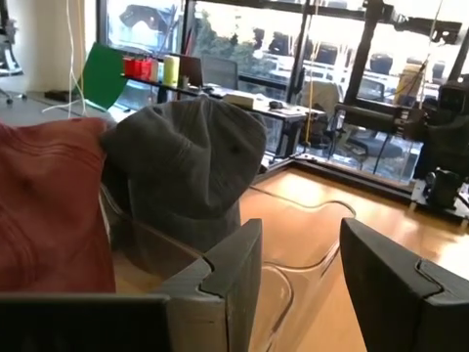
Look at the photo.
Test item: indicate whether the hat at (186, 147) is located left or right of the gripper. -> Left, judging by the image.
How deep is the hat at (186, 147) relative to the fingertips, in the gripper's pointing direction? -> It's 17.7 cm.
